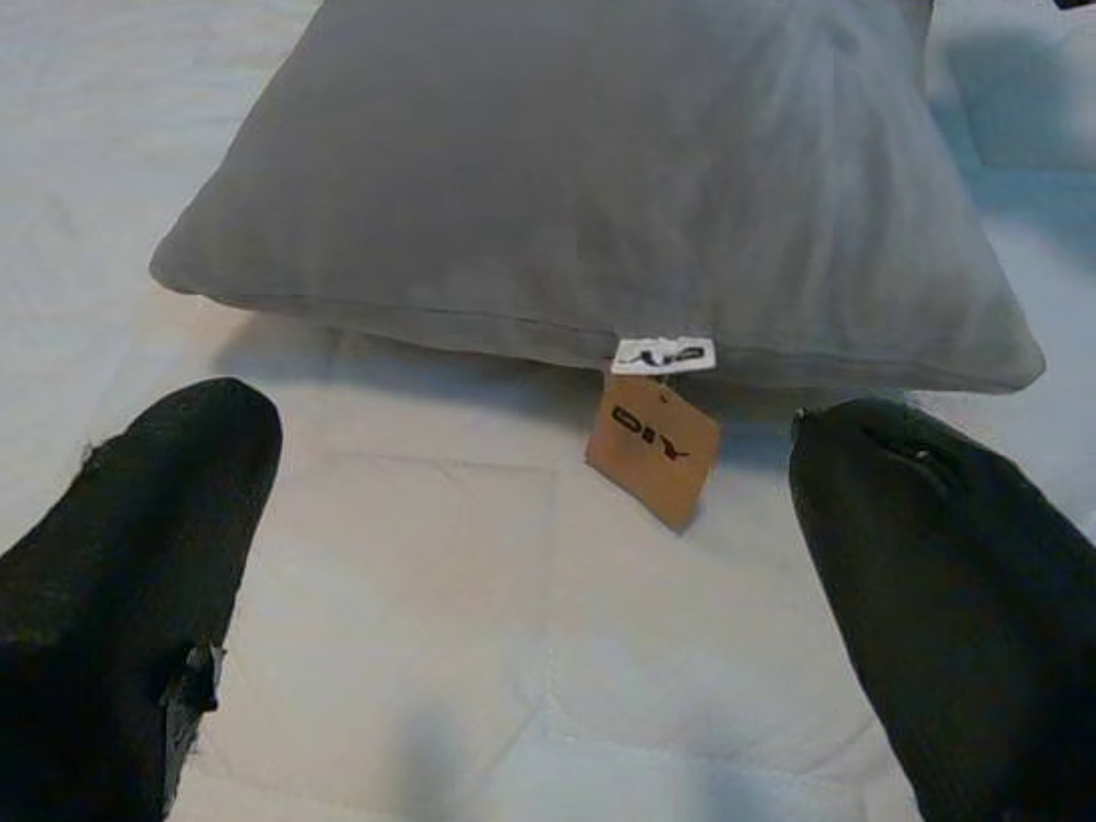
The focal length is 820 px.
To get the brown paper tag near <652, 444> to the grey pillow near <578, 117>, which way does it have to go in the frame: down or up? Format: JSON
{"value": "up"}

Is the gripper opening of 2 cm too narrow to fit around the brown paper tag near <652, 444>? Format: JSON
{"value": true}

